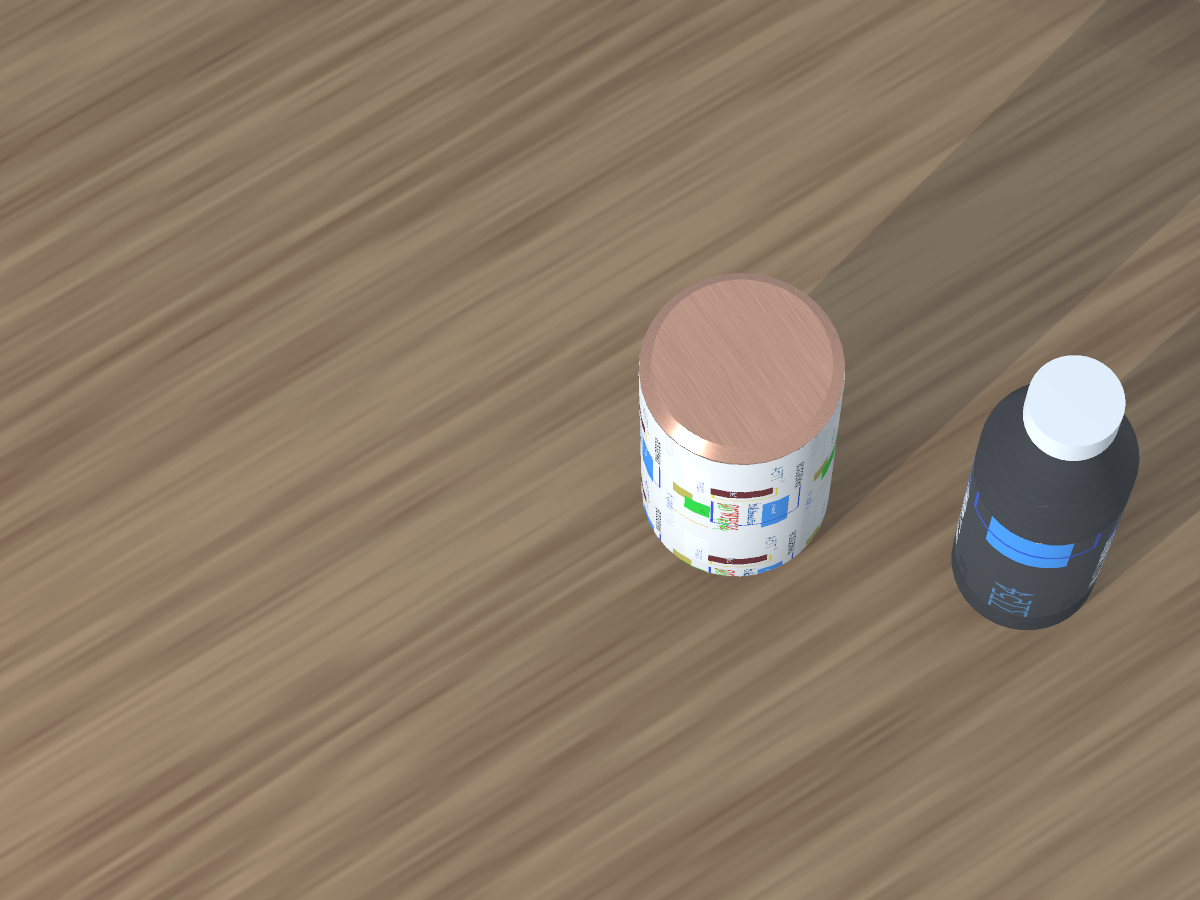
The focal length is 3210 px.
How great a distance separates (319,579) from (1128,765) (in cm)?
28.8

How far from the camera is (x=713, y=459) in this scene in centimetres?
101.7

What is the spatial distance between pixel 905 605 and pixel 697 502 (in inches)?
4.10

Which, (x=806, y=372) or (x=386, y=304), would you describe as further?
(x=386, y=304)

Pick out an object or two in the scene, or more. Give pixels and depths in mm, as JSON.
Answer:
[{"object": "can", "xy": [739, 422], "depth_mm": 1017}]

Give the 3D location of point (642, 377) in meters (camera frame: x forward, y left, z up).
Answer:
(1.027, -0.014, 0.023)

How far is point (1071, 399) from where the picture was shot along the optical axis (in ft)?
3.226

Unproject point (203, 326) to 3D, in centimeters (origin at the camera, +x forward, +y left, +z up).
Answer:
(116.5, 14.4, 4.5)

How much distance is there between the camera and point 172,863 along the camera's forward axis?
1.096 m

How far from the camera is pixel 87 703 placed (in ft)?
3.662

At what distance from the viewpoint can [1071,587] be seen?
108.0 centimetres

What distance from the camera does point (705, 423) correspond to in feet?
3.337

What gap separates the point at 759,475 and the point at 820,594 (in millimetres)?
109

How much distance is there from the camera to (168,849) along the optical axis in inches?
43.20

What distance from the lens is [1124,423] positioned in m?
1.016

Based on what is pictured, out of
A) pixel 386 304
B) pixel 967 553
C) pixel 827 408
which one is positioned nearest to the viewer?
pixel 827 408

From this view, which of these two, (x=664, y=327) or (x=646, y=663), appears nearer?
(x=664, y=327)
